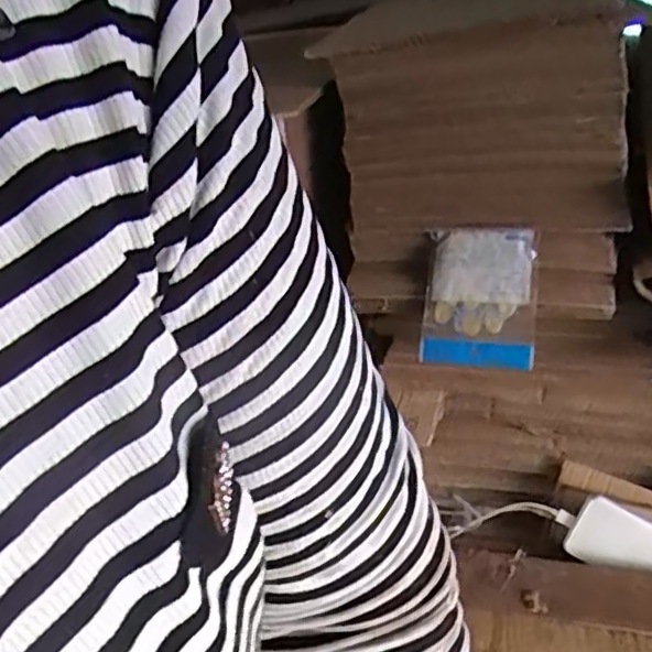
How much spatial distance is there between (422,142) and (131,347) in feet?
2.48

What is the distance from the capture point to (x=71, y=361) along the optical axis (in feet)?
0.51

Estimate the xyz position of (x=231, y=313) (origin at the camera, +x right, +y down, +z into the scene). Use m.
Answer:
(-0.027, -0.004, 0.198)

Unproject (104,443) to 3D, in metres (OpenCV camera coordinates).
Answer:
(-0.051, 0.027, 0.159)

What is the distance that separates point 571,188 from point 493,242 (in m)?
0.11

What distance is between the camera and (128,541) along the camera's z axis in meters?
0.17

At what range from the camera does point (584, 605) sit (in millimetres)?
731

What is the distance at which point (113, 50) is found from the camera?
0.534ft

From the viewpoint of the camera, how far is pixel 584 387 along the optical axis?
86.9 cm

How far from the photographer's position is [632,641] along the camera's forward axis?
688mm

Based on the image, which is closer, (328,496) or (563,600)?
(328,496)

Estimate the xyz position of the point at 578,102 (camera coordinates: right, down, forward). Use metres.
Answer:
(0.273, -0.241, 0.752)

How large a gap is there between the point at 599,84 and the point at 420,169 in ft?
0.75

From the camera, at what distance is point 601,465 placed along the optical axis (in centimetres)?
85.5

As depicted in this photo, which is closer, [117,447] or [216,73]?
[117,447]

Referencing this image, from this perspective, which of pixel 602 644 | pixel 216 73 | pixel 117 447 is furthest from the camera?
pixel 602 644

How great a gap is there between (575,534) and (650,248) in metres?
0.34

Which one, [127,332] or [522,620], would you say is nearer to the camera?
[127,332]

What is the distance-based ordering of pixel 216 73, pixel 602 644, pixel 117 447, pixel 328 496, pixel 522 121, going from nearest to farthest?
pixel 117 447 → pixel 216 73 → pixel 328 496 → pixel 602 644 → pixel 522 121

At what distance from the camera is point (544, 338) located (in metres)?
0.88

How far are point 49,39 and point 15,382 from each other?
0.251ft

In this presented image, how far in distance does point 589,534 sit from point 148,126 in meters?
0.77

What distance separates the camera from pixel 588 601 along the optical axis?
734mm
